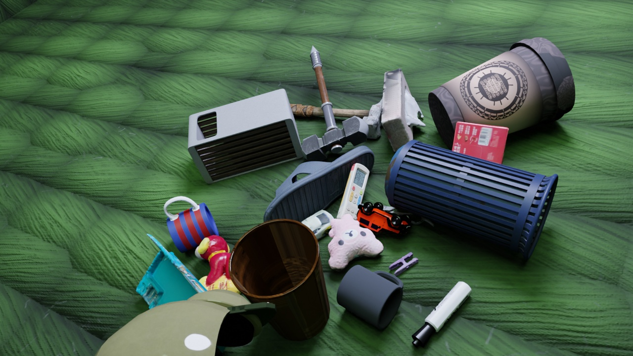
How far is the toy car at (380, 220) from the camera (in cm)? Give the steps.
Edge pixels: (357, 216), (410, 220)
Real size ≈ 9.7 cm
Apparent size = √((410 - 357)² + (220 - 216)²) = 53 px
Focal length ≈ 450 px
Depth = focal length × real size / apparent size = 450 × 9.7 / 53 = 82.4 cm
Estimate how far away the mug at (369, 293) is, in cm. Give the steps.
Edge pixels: (342, 278), (397, 311)
Real size ≈ 10.2 cm
Apparent size = √((397 - 342)² + (311 - 278)²) = 64 px
Depth = focal length × real size / apparent size = 450 × 10.2 / 64 = 71.7 cm
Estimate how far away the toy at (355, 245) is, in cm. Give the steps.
Edge pixels: (344, 214), (344, 268)
Real size ≈ 9.5 cm
Apparent size = 268 - 214 = 54 px
Depth = focal length × real size / apparent size = 450 × 9.5 / 54 = 79.2 cm
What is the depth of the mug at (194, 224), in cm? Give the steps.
Edge pixels: (173, 197), (195, 247)
Real size ≈ 10.7 cm
Apparent size = √((195 - 173)² + (247 - 197)²) = 55 px
Depth = focal length × real size / apparent size = 450 × 10.7 / 55 = 87.5 cm
